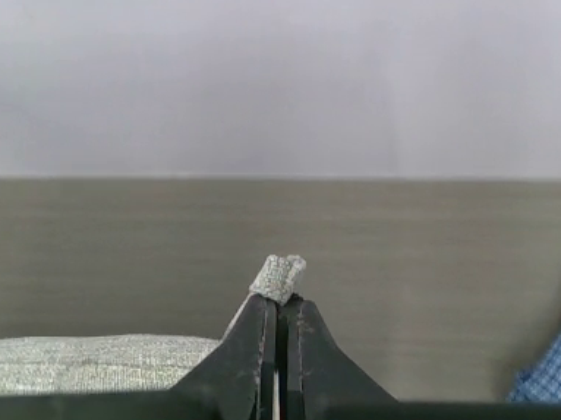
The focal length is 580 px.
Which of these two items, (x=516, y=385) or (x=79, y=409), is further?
(x=516, y=385)

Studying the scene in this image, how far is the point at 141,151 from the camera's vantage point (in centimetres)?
53.3

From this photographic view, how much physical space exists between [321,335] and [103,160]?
48.9 centimetres

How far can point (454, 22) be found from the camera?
33.2 centimetres

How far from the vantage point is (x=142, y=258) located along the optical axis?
1.785 ft

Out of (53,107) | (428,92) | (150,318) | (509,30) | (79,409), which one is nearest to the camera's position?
(79,409)

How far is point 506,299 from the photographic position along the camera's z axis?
0.460 metres

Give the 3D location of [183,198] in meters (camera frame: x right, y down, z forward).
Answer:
(-0.093, -0.011, 0.561)

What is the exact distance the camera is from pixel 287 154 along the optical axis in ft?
1.663

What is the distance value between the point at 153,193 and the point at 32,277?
0.142m

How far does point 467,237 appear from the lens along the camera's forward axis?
487 millimetres

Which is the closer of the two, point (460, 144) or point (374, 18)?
point (374, 18)

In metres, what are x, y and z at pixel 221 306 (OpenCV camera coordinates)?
(-0.052, 0.086, 0.508)

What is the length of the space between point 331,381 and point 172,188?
0.497 meters

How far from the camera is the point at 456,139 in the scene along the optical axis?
1.480 feet

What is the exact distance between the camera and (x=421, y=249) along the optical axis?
49.1cm

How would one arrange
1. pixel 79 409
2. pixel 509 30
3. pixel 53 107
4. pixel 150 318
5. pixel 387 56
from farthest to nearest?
pixel 150 318
pixel 53 107
pixel 387 56
pixel 509 30
pixel 79 409

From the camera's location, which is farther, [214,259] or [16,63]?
[214,259]

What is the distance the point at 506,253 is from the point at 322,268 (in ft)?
0.510

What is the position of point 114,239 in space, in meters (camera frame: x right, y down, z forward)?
(-0.160, 0.029, 0.559)

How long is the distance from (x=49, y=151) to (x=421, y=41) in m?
0.371

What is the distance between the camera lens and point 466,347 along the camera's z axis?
451mm

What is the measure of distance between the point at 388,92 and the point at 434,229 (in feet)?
0.485
